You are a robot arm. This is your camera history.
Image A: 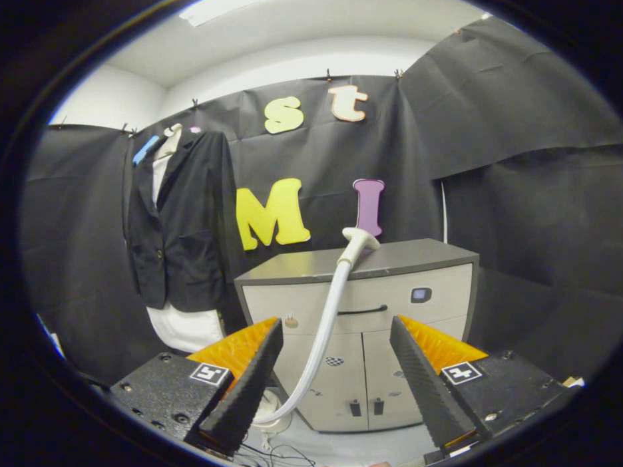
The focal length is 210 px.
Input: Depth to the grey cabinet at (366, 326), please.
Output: 404 mm.
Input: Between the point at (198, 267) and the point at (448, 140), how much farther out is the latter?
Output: 125 mm.
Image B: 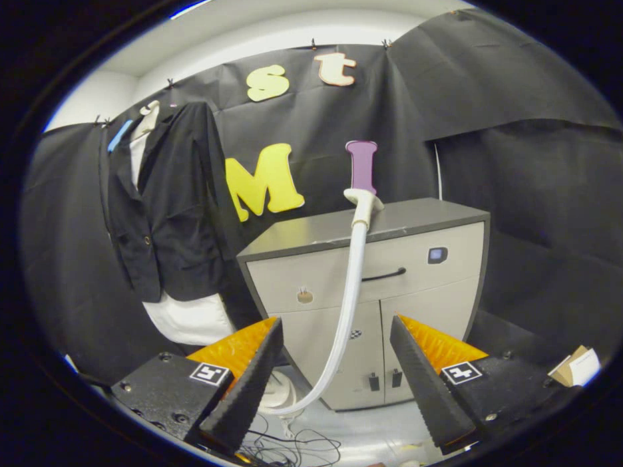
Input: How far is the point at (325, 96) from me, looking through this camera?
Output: 760 mm.
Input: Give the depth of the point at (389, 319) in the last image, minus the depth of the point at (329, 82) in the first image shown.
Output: -455 mm.
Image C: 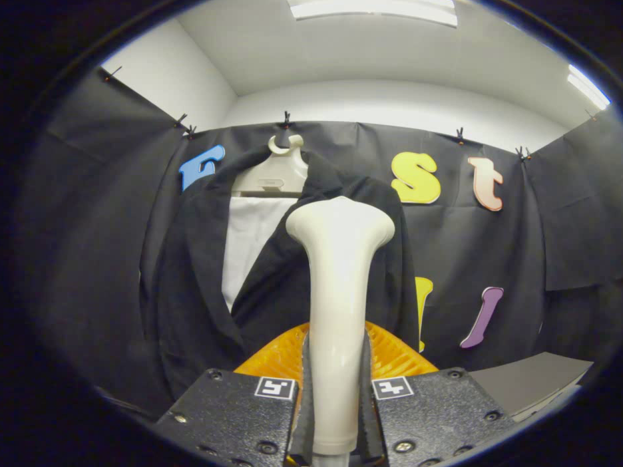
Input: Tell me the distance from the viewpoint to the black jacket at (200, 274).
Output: 251 mm.
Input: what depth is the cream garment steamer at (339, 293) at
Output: 119 mm.
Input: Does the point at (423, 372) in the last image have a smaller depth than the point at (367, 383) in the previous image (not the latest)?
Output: Yes.
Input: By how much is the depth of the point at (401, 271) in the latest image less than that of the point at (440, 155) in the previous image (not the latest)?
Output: 476 mm.
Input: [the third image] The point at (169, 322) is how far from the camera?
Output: 251 mm.
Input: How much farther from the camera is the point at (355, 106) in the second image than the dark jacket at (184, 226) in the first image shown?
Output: 252 mm.
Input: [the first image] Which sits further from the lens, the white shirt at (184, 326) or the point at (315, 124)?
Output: The point at (315, 124).
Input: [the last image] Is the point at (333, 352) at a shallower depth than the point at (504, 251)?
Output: Yes.
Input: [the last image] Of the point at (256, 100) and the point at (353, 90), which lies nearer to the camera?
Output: The point at (353, 90).
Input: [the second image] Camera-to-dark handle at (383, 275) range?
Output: 389 mm.
